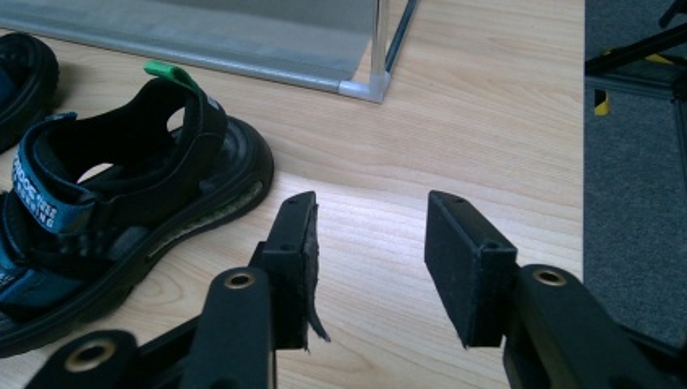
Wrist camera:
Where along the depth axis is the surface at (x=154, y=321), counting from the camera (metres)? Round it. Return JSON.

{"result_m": 0.20}

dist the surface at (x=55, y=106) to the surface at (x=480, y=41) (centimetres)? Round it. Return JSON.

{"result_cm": 37}

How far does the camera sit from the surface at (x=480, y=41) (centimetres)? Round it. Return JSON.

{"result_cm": 31}

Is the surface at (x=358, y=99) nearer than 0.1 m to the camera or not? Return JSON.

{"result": false}

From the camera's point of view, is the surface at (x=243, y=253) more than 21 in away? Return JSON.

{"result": false}

